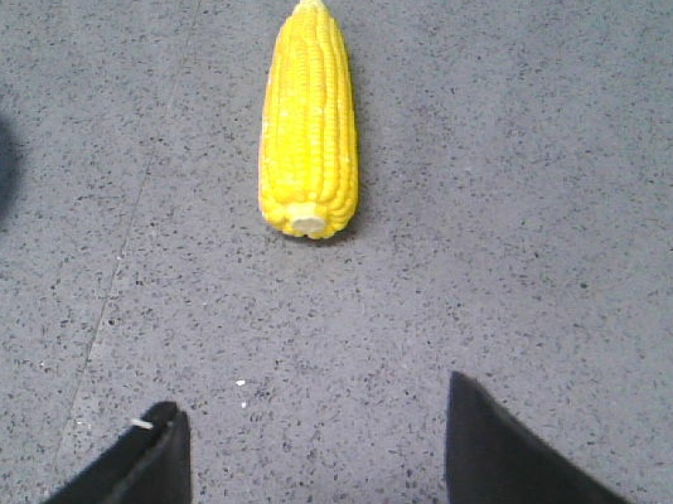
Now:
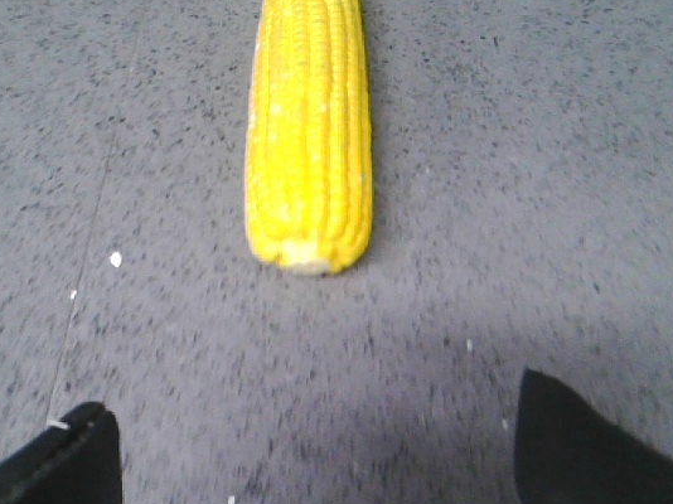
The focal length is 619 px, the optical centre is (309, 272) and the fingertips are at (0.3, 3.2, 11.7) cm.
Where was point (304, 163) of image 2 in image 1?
[305, 146]
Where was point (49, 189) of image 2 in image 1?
[101, 185]
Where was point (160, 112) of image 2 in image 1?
[190, 135]
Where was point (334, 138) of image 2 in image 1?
[328, 132]
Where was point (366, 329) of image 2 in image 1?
[353, 283]
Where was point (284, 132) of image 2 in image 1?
[290, 128]
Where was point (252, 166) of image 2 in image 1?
[265, 153]
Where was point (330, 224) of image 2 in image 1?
[325, 188]
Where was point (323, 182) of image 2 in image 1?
[319, 158]
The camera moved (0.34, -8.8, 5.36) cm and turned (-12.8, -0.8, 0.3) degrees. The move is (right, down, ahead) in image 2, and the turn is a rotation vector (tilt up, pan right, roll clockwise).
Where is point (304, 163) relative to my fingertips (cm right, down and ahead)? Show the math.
In image 1: (305, 146)
Lens distortion: small
With the camera's turn undone = (305, 146) rotated by (12.8, 0.8, -0.3) degrees = (313, -8)
Shift in y = -8 - 163 = -171 px
Pixels from centre = -8 - 272 = -280 px
Depth = (focal length * move down - pixels from centre * move ahead) / shift = (619 * (-8.8) - (-280) * 5.36) / (-171) = (-5447.2 - (-1500.8)) / (-171) = -3946.4 / (-171) = 23.1 cm
Right of the camera = (x - centre x) * depth / focal length = (304 - 309) * 23.1 / 619 = -0.2 cm
Down from the camera = (y - centre y) * depth / focal length = (163 - 272) * 23.1 / 619 = -4.1 cm
Offset = (right, down, depth) - fingertips = (-0.2, -4.1, 23.1) - (0.3, 3.2, 11.7) = (-0.5, -7.3, 11.4) cm
Would closing now pinch that exact spot? no
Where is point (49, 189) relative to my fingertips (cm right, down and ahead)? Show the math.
In image 1: (101, 185)
Lens distortion: small
With the camera's turn undone = (101, 185) rotated by (12.8, 0.8, -0.3) degrees = (98, 39)
Shift in y = 39 - 189 = -150 px
Pixels from centre = 39 - 272 = -233 px
Depth = (focal length * move down - pixels from centre * move ahead) / shift = (619 * (-8.8) - (-233) * 5.36) / (-150) = (-5447.2 - (-1248.88)) / (-150) = -4198.32 / (-150) = 28.0 cm
Right of the camera = (x - centre x) * depth / focal length = (49 - 309) * 28.0 / 619 = -11.8 cm
Down from the camera = (y - centre y) * depth / focal length = (189 - 272) * 28.0 / 619 = -3.8 cm
Offset = (right, down, depth) - fingertips = (-11.8, -3.8, 28.0) - (0.3, 3.2, 11.7) = (-12.1, -7.0, 16.3) cm
Would closing now pinch that exact spot? no
